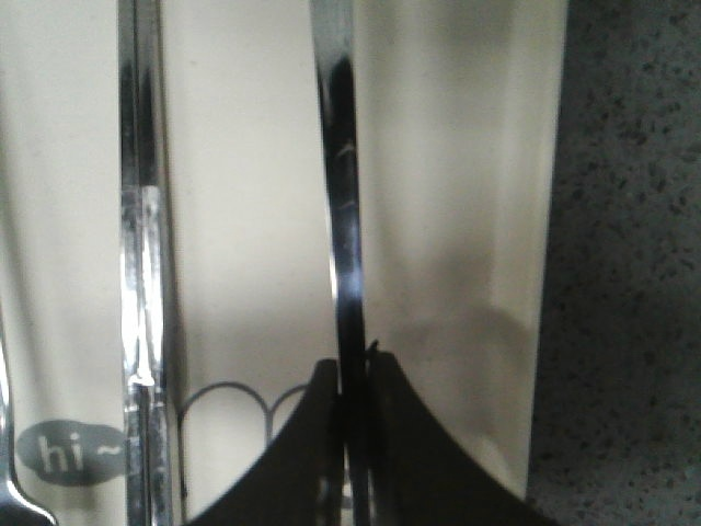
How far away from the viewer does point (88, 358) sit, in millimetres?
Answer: The camera is 139 millimetres from point (88, 358).
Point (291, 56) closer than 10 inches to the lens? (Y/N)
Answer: Y
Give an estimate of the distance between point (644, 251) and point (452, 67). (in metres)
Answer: Looks like 0.064 metres.
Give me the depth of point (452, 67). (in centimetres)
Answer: It's roughly 12.6 centimetres from the lens.
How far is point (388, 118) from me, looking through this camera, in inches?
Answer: 5.1 inches.
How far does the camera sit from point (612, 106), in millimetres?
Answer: About 128 millimetres.
